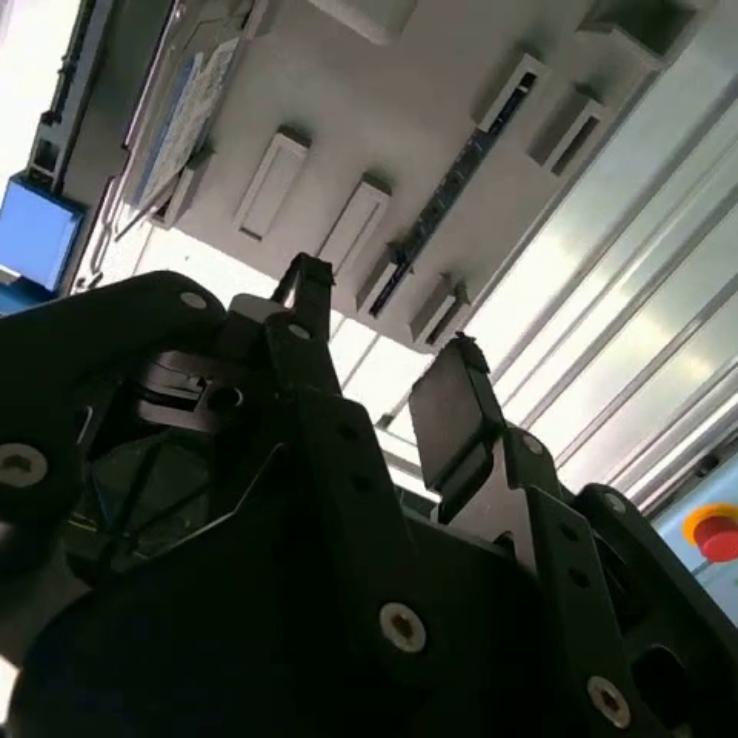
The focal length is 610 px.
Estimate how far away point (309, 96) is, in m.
0.288
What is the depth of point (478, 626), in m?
0.076
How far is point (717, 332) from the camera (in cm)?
35.8
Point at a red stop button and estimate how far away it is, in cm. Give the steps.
Pixel: (721, 538)
Edge pixels: (711, 517), (733, 560)
Apparent size = sqrt((733 - 711)^2 + (560 - 517)^2) = 48 px
Real size: about 3.0 cm
Depth = focal length * real size / apparent size = 610 * 3.0 / 48 = 38.1 cm
